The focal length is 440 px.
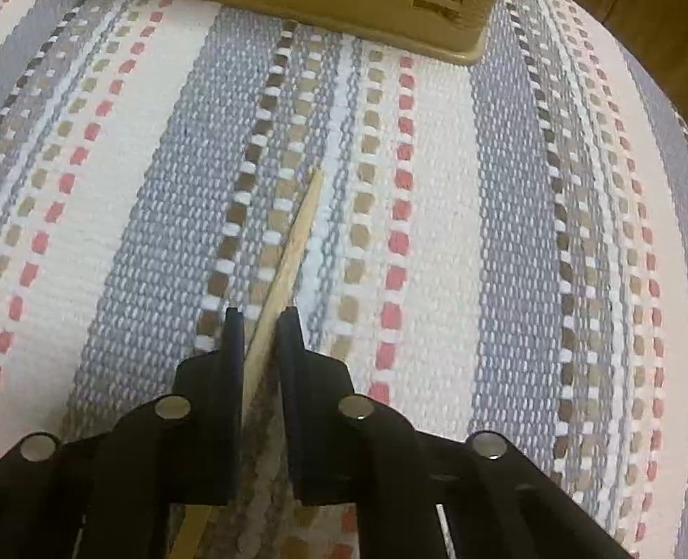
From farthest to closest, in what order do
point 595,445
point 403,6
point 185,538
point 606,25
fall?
point 606,25 → point 403,6 → point 595,445 → point 185,538

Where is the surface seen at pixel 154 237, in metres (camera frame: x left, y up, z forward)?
(0.063, 0.013, 0.135)

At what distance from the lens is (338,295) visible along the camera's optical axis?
0.453 ft

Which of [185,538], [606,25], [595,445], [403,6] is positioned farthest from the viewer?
[606,25]

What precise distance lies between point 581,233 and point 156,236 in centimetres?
16.4

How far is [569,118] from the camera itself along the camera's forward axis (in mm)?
183

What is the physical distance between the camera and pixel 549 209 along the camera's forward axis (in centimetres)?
16.2

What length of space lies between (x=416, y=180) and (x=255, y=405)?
0.096 meters

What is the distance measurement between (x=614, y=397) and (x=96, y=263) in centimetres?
19.6

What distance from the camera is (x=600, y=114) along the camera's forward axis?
0.189 metres

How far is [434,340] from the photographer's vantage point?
0.138 meters

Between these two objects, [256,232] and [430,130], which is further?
[430,130]

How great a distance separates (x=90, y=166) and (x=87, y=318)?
0.200ft

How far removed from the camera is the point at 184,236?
13.7 centimetres

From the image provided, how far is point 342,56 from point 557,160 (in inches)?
4.20

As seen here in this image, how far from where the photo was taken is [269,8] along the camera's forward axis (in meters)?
0.176

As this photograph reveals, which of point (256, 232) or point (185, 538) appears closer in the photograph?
point (185, 538)

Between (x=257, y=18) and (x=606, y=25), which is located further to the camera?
(x=606, y=25)

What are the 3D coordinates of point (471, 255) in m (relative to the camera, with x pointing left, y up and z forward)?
(-0.045, 0.007, 0.150)

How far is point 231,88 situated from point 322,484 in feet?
0.495

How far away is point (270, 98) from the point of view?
0.161 meters

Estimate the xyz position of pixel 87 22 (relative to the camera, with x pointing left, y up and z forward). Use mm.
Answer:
(130, 133, 166)

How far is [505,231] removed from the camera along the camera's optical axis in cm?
15.5
